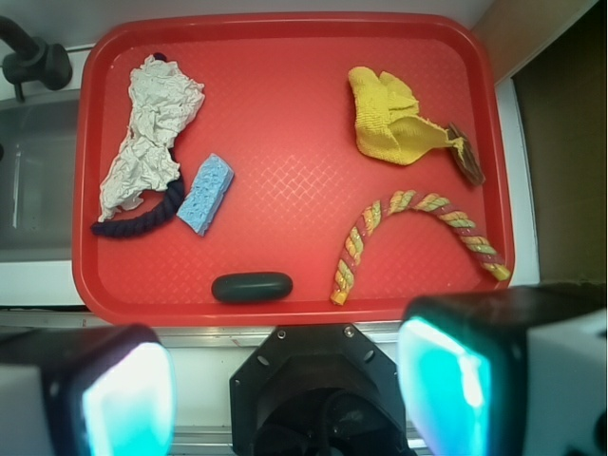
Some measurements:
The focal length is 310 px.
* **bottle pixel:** not in the image
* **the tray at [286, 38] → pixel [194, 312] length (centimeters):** 28.7
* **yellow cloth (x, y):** [388, 122]
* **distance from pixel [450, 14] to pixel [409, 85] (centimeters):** 8.8
